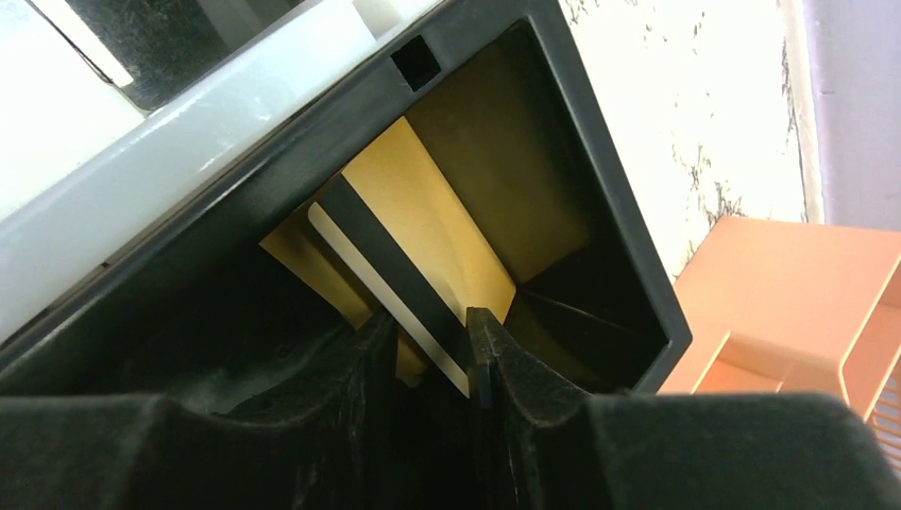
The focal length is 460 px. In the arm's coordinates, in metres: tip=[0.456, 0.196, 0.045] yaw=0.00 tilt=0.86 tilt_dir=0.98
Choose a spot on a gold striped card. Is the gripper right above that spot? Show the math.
Gold striped card: pixel (425, 228)
Going straight down, the gripper lands at: (432, 314)
Gap right in the image ≈ 0.007 m
Gap up in the image ≈ 0.026 m
Image right, in the arm's axes = (cos(yaw), sin(yaw)) = (cos(0.00), sin(0.00)) = (1.000, 0.000)
Image up, in the arm's axes = (-sin(yaw), cos(yaw)) = (0.000, 1.000)
Move = gap right × image right + gap up × image up = 0.007 × (1.000, 0.000) + 0.026 × (0.000, 1.000) = (0.007, 0.026) m
Target = tip + move = (0.456, 0.196) + (0.007, 0.026) = (0.463, 0.222) m
Length of the move = √(0.007² + 0.026²) = 0.027 m
Lined up (within 0.02 m)? 0.027 ≥ 0.02, so no
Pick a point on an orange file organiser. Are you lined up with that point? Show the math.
Orange file organiser: pixel (786, 308)
Going straight down, the gripper lands at: (432, 314)
Gap right in the image ≈ 0.181 m
Gap up in the image ≈ -0.022 m
Image right, in the arm's axes = (cos(yaw), sin(yaw)) = (cos(0.00), sin(0.00)) = (1.000, 0.000)
Image up, in the arm's axes = (-sin(yaw), cos(yaw)) = (0.000, 1.000)
Move = gap right × image right + gap up × image up = 0.181 × (1.000, 0.000) + (-0.022) × (0.000, 1.000) = (0.181, -0.022) m
Target = tip + move = (0.456, 0.196) + (0.181, -0.022) = (0.637, 0.174) m
Length of the move = √(0.181² + (-0.022)²) = 0.182 m
Lined up (within 0.02 m)? 0.182 ≥ 0.02, so no
